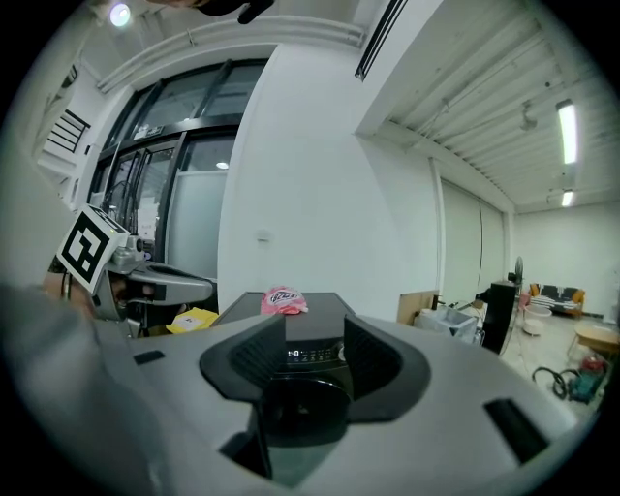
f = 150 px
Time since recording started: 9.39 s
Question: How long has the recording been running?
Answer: 9.39 s

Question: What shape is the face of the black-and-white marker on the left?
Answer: Square

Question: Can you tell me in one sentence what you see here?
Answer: A gripper with black jaws faces a dark machine with a control panel and a pink packet on top, in a white-walled room with large windows on the left and an open area on the right.

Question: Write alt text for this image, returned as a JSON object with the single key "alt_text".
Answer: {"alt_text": "Fisheye view past a grey and black gripper toward a dark appliance with a pink packet on top, in a bright white room."}

Question: Between the dial at 337,352 and point 317,198, how far is it?
Answer: distance from point 317,198 to the dial at 337,352 is roughly 1.11 m

